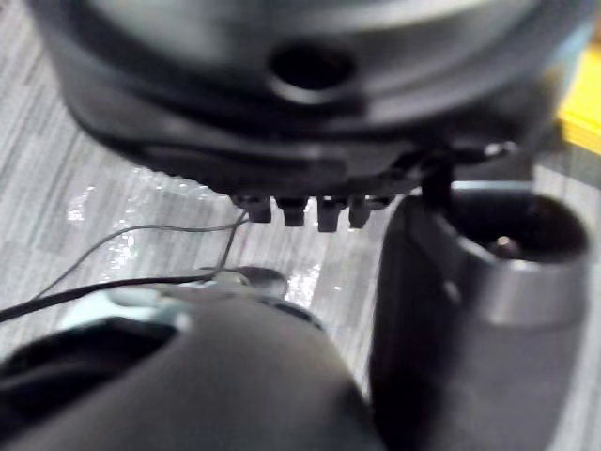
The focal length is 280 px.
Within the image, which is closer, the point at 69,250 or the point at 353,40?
the point at 353,40

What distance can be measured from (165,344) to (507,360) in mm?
73

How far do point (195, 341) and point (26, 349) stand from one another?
38 millimetres

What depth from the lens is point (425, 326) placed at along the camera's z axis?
0.053 meters

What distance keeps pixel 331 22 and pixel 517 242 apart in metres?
0.048

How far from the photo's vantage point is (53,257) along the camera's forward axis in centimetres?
57.8

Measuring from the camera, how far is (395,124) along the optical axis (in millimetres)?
51

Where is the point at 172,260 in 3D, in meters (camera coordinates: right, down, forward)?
(-0.298, 0.042, 0.593)

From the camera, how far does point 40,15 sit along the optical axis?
0.044 metres

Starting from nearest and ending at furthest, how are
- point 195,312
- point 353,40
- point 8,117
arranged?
point 353,40
point 195,312
point 8,117

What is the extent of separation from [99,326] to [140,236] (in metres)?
0.599

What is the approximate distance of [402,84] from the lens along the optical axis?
0.154ft

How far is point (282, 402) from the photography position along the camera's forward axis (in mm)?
60

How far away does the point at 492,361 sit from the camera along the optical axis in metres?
0.049

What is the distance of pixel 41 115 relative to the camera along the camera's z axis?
57.9 centimetres

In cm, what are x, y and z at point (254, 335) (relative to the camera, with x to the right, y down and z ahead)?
(-1.7, 2.7, 8.1)

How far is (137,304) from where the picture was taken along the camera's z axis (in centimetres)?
10.7

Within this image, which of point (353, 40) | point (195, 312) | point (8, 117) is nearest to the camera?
point (353, 40)

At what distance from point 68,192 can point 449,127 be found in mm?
756

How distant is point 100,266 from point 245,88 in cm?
69.1

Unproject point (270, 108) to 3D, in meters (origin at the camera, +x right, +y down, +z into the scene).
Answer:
(-0.008, -0.024, 0.050)

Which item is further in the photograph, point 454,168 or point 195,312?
point 195,312

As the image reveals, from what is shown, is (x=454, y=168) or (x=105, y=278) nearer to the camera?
(x=454, y=168)
